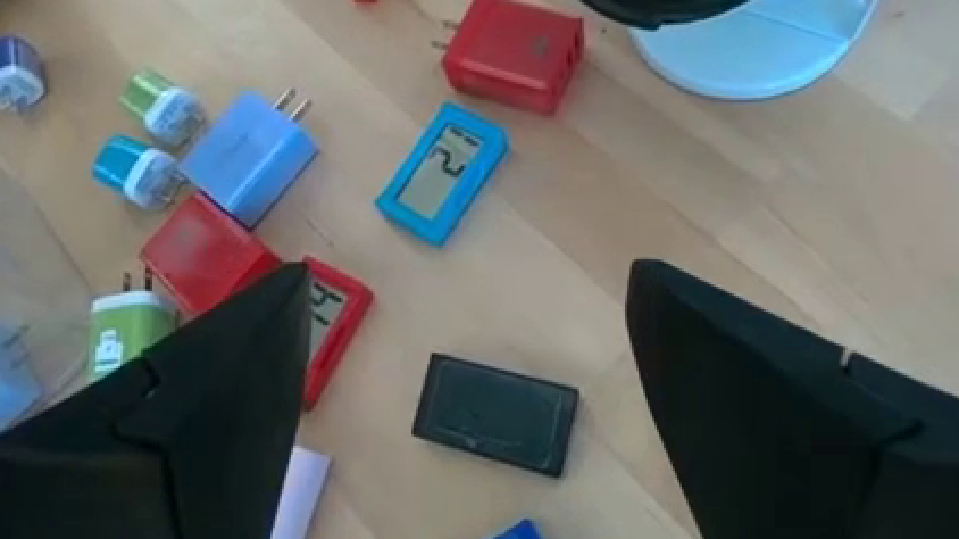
Q1. If you removed whichever of the red block seen at (514, 51) or the blue block seen at (253, 153) is further left in the image, which would remain?
A1. The red block

Q2. To drag a selection box from the center of the blue block seen at (253, 153) to the center of the red block seen at (514, 51) in top-origin pixel coordinates, would the y displacement be negative or positive?
A2. Negative

Q3. Turned upside down, would this picture show the blue block seen at (253, 153) on the gripper's right?
A3. Yes

Q4. Would the blue block seen at (253, 153) have a smaller row number than the red block seen at (514, 51) in an image array where row 0 is the top?
A4. No

